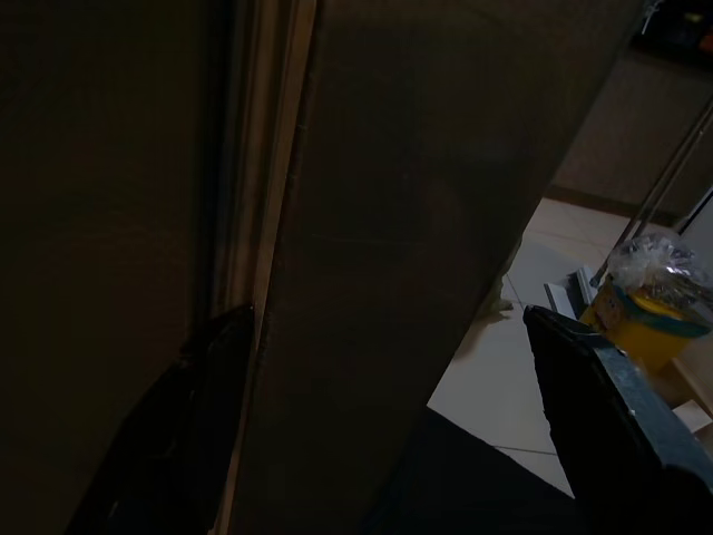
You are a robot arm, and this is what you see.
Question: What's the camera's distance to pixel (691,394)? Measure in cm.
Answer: 105.0 cm from the camera.

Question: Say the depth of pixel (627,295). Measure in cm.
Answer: Maybe 106.5 cm.

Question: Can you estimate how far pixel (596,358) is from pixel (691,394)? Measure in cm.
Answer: 125.9 cm or so.

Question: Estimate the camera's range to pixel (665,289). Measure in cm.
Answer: It's roughly 105.8 cm from the lens.

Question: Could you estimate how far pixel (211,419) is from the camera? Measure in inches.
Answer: That's 3.2 in.

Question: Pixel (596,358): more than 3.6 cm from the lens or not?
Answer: Yep.

